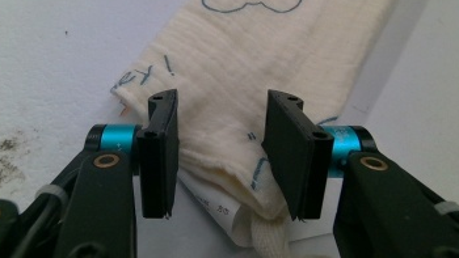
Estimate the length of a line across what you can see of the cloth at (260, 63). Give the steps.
Physical span ≈ 8.0 cm
Opposite edges: (168, 23), (344, 101)
Span in the image = √((344 − 168)² + (101 − 23)²) = 193 px
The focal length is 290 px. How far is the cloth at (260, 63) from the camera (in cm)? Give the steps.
Distance from the camera = focal length × physical span ÷ span in the image = 290 × 8.0 ÷ 193 = 12.0 cm
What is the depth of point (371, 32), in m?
0.134
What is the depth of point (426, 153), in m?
0.116
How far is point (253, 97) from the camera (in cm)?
10.8
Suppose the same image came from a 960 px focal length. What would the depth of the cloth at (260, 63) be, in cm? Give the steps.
Distance from the camera = focal length × physical span ÷ span in the image = 960 × 8.0 ÷ 193 = 39.8 cm
